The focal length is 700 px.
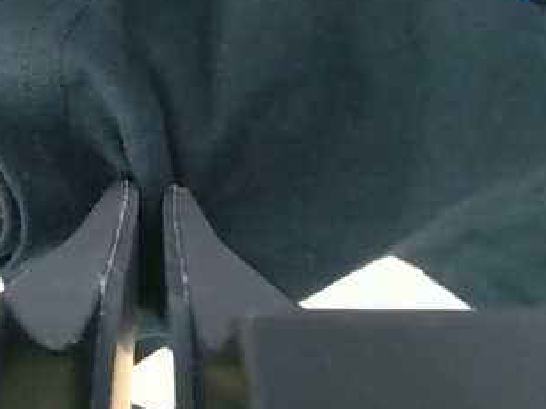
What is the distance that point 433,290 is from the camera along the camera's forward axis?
27.8 centimetres

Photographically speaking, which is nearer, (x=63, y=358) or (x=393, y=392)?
(x=393, y=392)

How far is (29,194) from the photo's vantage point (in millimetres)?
146

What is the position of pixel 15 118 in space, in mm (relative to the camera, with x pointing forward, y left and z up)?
(143, 55, 18)

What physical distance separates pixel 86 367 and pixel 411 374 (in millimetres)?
45

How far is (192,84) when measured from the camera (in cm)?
15.5

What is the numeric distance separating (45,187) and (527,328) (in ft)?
0.415

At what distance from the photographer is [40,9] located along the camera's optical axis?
14.6cm

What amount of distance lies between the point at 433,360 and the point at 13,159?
127 millimetres

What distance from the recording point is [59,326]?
7.2 centimetres

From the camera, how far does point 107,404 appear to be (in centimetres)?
8.4

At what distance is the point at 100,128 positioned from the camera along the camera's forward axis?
0.145m

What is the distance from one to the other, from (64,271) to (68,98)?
0.061 meters

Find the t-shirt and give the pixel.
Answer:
[303, 64]

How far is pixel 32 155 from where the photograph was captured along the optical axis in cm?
14.5

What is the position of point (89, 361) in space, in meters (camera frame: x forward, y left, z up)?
(0.075, 0.020, -0.017)
